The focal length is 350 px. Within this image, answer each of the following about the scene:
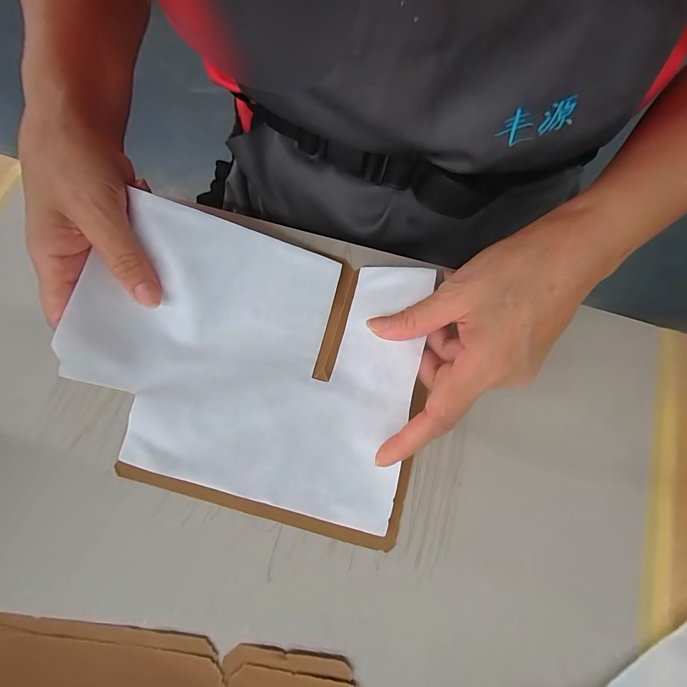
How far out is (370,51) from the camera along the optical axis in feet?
0.54

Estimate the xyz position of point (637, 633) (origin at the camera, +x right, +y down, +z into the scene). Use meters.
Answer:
(0.173, 0.171, 0.205)

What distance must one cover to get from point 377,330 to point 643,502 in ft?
0.68

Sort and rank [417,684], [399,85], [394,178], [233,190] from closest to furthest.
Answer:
1. [399,85]
2. [417,684]
3. [394,178]
4. [233,190]

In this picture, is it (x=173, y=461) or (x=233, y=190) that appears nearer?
(x=173, y=461)

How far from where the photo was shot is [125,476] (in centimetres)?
23.3

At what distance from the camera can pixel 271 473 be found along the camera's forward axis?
0.23m

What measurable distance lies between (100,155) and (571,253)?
10.63 inches

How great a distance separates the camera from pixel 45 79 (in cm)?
20.4

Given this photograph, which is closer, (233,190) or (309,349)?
(309,349)

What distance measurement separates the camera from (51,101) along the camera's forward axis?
0.20 metres

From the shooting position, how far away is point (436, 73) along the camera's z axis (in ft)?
0.55

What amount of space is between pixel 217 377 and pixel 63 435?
0.11m

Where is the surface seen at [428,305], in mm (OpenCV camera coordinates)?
(52, -23, 214)

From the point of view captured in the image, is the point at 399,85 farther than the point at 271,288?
No

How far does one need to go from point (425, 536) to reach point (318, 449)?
0.291 ft

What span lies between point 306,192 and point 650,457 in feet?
1.05

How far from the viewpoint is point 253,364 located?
25.2cm

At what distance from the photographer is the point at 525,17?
0.15 metres

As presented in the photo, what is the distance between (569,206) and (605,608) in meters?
0.24

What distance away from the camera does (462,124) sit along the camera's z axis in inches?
7.46

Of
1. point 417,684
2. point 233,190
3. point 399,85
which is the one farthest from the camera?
point 233,190

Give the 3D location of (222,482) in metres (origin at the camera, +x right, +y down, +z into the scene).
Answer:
(-0.080, 0.092, 0.230)
